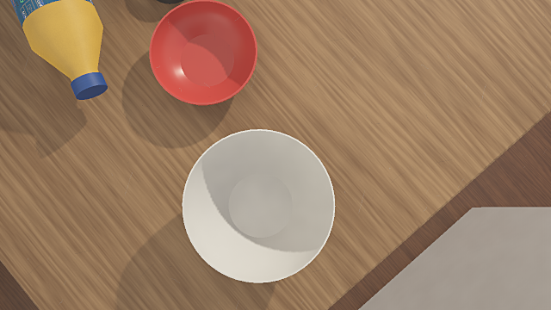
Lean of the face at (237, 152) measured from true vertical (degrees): 28
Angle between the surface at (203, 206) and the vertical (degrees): 29
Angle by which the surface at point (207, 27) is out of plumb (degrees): 57
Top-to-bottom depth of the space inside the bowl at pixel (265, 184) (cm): 6.5
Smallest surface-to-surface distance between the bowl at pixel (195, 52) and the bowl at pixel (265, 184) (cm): 4.6
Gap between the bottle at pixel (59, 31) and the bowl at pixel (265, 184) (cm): 12.0
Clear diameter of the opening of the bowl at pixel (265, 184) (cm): 12.6
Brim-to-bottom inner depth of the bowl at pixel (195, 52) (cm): 2.9
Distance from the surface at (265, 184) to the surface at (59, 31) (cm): 23.2
